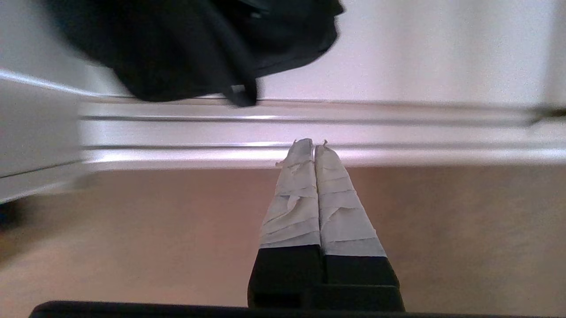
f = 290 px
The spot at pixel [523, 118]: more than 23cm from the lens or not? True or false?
true
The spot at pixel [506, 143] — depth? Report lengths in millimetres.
550
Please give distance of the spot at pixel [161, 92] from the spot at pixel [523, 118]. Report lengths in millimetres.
644
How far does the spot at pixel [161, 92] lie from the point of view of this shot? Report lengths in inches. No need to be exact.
13
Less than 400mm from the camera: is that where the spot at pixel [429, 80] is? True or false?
false
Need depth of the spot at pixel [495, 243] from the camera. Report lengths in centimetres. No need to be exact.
66
